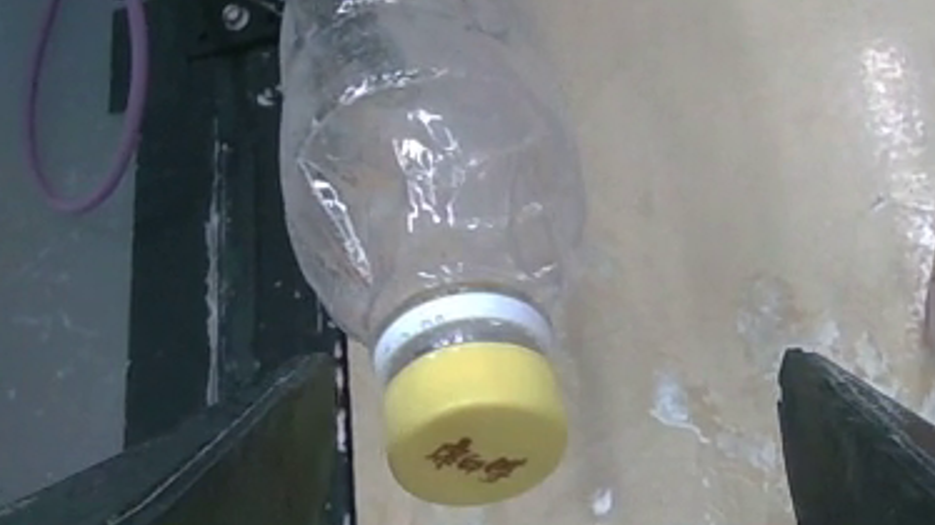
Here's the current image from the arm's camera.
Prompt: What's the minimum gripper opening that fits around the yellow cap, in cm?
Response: 2.8 centimetres

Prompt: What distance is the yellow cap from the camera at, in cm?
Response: 15.2 centimetres

